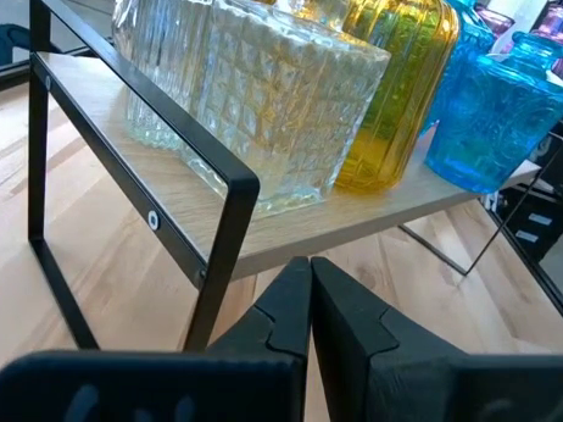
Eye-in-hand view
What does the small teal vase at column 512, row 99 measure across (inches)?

Around 2.6 in across.

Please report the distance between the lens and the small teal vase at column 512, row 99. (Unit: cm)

Somewhere near 24.0 cm.

